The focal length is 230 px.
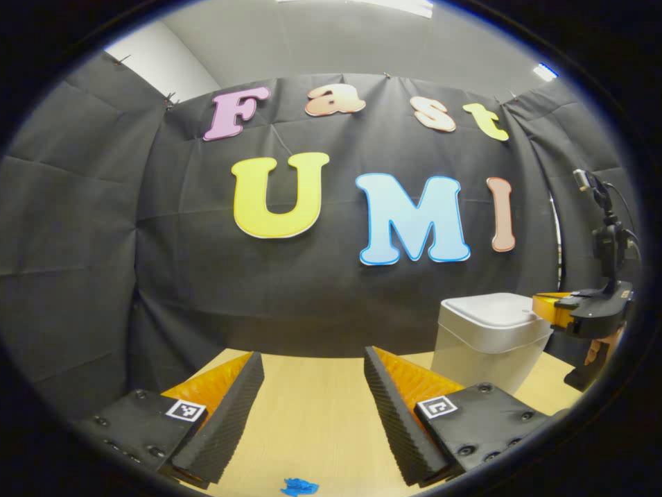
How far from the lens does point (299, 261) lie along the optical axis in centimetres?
70.9

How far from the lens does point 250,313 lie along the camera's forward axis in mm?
700

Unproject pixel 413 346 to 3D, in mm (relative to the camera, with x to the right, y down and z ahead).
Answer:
(311, 401, 701)

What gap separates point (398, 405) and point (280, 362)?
27.94 inches

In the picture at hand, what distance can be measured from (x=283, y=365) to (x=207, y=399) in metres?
0.674

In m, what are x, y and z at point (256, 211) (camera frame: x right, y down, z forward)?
(-0.254, -0.146, 0.717)

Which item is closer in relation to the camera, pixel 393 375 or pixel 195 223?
pixel 393 375

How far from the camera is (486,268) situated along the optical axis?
28.15 inches

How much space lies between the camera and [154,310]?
69.2 centimetres

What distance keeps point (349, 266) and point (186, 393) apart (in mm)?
652

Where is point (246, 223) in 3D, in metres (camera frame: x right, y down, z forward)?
(-0.287, -0.100, 0.714)

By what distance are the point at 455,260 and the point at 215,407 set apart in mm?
814

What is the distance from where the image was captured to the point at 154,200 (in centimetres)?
72.2

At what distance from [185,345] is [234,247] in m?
0.535

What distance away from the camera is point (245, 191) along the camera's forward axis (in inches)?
28.33

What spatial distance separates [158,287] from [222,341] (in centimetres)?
37.8

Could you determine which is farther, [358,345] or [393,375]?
[358,345]

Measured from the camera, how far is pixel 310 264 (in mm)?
709

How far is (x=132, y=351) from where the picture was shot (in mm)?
588

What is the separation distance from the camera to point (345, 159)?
744mm
